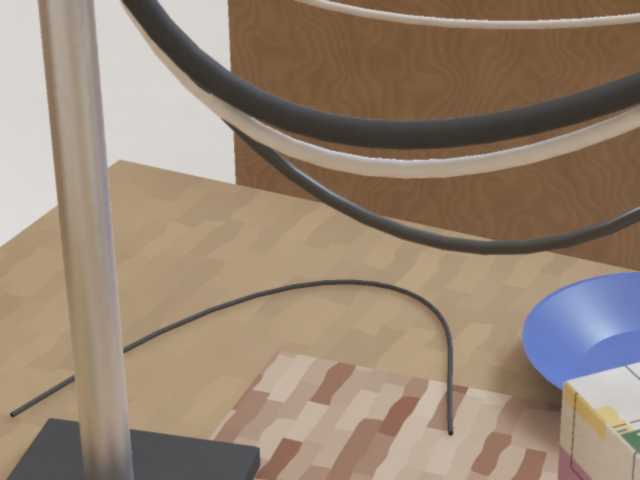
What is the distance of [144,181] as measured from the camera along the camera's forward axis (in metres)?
1.202

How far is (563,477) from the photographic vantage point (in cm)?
68.2

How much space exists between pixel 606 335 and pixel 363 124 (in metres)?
0.334

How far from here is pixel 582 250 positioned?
4.288 ft

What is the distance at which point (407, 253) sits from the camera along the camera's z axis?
3.629ft

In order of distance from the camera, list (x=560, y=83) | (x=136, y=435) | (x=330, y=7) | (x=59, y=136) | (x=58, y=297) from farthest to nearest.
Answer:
(x=560, y=83) > (x=58, y=297) > (x=136, y=435) > (x=59, y=136) > (x=330, y=7)

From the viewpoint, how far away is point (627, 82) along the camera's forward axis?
26.96 inches

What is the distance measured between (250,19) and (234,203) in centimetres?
23.3

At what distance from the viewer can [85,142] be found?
0.755 m

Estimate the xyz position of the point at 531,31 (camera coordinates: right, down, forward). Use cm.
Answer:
(15.1, -14.9, 124.7)

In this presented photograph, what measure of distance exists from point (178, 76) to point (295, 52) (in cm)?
61.8

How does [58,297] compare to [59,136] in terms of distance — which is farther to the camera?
[58,297]

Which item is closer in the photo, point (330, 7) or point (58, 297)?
point (330, 7)

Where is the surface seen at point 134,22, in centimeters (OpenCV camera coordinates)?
(-7.7, -9.1, 72.8)

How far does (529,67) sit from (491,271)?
0.232m

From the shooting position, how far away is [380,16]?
0.700 m

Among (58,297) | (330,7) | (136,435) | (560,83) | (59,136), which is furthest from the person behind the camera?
(560,83)

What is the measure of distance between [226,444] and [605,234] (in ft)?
0.874

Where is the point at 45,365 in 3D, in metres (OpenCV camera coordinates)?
(-0.157, 0.072, 0.997)

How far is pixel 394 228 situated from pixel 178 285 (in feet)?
1.160

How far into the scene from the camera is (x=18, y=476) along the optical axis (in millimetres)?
876

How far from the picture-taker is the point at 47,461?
0.887 meters
